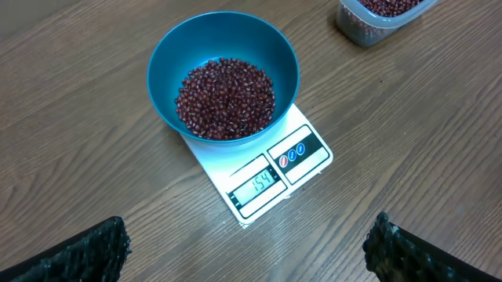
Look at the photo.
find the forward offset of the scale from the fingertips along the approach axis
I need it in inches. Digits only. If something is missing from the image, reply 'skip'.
8.7
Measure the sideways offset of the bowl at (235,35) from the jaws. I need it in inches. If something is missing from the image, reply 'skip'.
0.8 to the left
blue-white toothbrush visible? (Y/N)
N
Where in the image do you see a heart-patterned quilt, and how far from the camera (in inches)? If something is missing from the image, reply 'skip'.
skip
